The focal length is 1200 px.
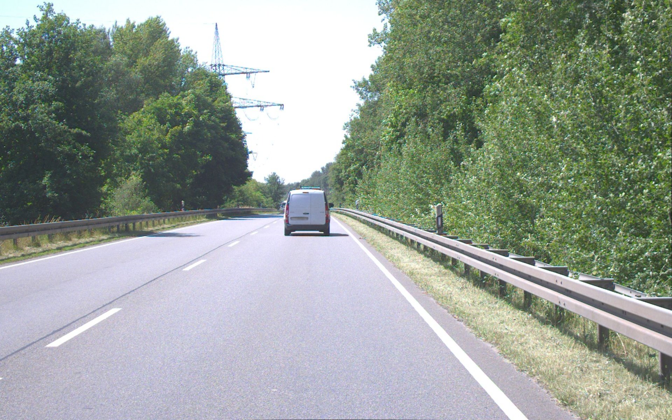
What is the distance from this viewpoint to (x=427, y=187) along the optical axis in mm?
46786

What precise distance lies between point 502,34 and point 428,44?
5536mm

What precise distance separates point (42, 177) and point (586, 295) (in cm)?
3748

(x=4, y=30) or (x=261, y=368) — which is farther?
(x=4, y=30)

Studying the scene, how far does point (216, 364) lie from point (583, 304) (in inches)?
129

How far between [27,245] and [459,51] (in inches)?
867

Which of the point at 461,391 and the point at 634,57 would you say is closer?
the point at 461,391

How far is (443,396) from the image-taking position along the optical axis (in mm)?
9051

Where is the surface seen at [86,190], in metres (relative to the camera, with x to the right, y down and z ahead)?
(-9.50, -0.57, 46.03)

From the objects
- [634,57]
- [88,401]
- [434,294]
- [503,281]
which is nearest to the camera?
[88,401]

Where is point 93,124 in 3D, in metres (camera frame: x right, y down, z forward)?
(-9.43, -3.19, 47.18)

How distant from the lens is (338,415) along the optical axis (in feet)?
26.9

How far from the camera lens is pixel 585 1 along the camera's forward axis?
2063 cm

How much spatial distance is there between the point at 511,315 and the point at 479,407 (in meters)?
5.60

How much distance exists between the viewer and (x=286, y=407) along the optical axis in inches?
340

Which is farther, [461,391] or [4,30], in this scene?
[4,30]

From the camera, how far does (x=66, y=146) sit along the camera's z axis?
44683mm

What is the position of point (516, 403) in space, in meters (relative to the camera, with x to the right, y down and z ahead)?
(1.33, 1.43, 8.74)

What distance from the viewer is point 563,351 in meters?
11.2

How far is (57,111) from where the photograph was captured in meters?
44.0

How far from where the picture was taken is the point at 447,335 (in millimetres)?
12928

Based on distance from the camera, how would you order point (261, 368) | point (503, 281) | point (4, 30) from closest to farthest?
point (261, 368) < point (503, 281) < point (4, 30)

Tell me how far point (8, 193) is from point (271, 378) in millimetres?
36647
